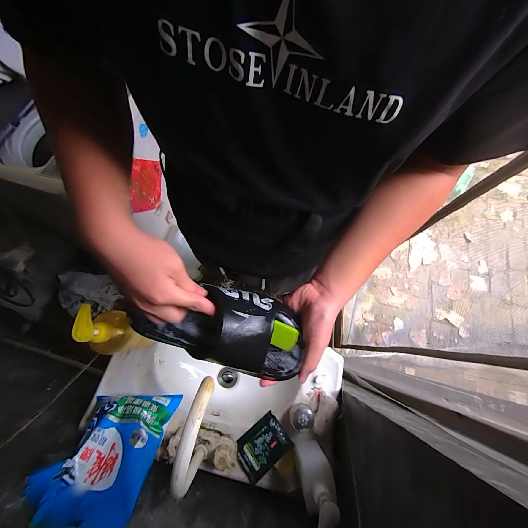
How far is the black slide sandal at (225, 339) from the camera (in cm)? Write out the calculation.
Edges: (127, 306), (302, 358)
Actual span ≈ 26.8 cm
Apparent span = √((302 - 127)² + (358 - 306)²) = 183 px
Focal length ≈ 240 px
Distance from the camera = focal length · actual span / apparent span = 240 · 26.8 / 183 = 35.1 cm
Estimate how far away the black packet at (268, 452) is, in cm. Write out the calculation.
Edges: (240, 467), (282, 427)
Actual span ≈ 13.9 cm
Apparent span = √((282 - 240)² + (467 - 427)²) = 58 px
Distance from the camera = focal length · actual span / apparent span = 240 · 13.9 / 58 = 57.5 cm
